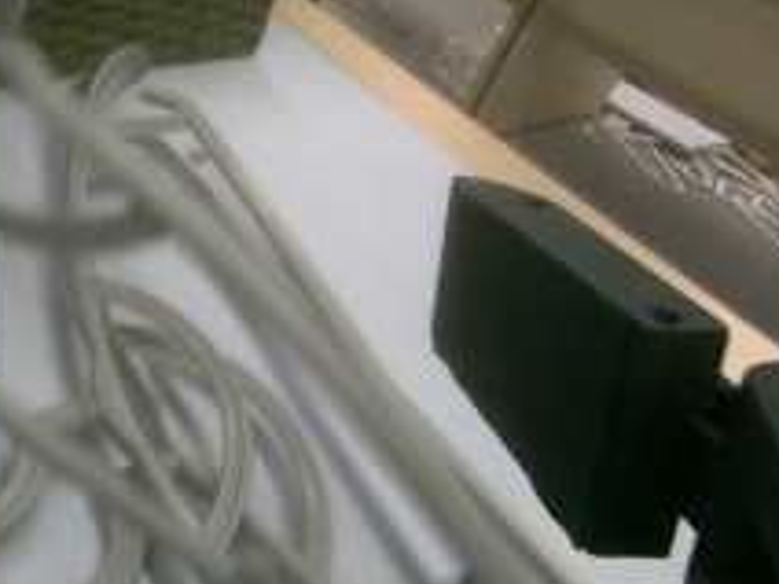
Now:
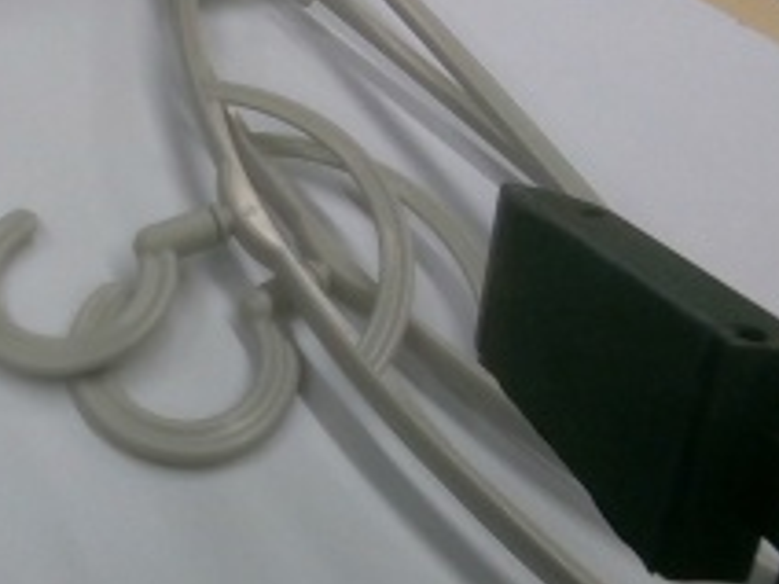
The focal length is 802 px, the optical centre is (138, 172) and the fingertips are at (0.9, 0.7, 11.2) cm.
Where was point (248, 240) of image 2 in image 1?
[111, 429]
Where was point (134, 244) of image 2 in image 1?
[10, 430]
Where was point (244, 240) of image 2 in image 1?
[108, 429]
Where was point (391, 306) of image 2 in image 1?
[230, 492]
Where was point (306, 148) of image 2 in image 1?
[168, 340]
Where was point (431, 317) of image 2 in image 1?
[263, 508]
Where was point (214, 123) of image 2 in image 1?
[90, 317]
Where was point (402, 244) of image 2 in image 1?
[242, 430]
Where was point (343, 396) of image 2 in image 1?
[182, 581]
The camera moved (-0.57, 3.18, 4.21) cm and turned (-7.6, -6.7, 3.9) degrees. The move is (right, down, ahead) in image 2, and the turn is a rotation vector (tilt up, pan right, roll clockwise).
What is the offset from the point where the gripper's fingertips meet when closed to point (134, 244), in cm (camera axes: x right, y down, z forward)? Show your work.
In image 1: (10, 430)
Lens distortion: small
Corrected for the turn = (10, 430) rotated by (7.6, 6.7, -3.9) degrees = (121, 319)
Shift in y = 319 − 244 = 75 px
Pixels from centre = 319 − 172 = 147 px
Depth = (focal length × move down − pixels from centre × move ahead) / shift = (802 × 3.18 − 147 × 4.21) / 75 = (2550.36 − 618.87) / 75 = 1931.49 / 75 = 25.8 cm
Right of the camera = (x − centre x) × depth / focal length = (134 − 138) × 25.8 / 802 = -0.1 cm
Down from the camera = (y − centre y) × depth / focal length = (244 − 172) × 25.8 / 802 = 2.3 cm
Offset = (right, down, depth) − fingertips = (-0.1, 2.3, 25.8) − (0.9, 0.7, 11.2) = (-1.0, 1.6, 14.6) cm
Would the fingertips close on that exact spot? no
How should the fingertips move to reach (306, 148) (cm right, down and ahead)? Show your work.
In image 1: (168, 340)
Lens distortion: small
Corrected for the turn = (168, 340) rotated by (7.6, 6.7, -3.9) degrees = (269, 227)
Shift in y = 227 − 148 = 79 px
Pixels from centre = 227 − 172 = 55 px
Depth = (focal length × move down − pixels from centre × move ahead) / shift = (802 × 3.18 − 55 × 4.21) / 79 = (2550.36 − 231.55) / 79 = 2318.81 / 79 = 29.4 cm
Right of the camera = (x − centre x) × depth / focal length = (306 − 138) × 29.4 / 802 = 6.2 cm
Down from the camera = (y − centre y) × depth / focal length = (148 − 172) × 29.4 / 802 = -0.9 cm
Offset = (right, down, depth) − fingertips = (6.2, -0.9, 29.4) − (0.9, 0.7, 11.2) = (5.3, -1.6, 18.2) cm
Would the fingertips close on that exact spot? no
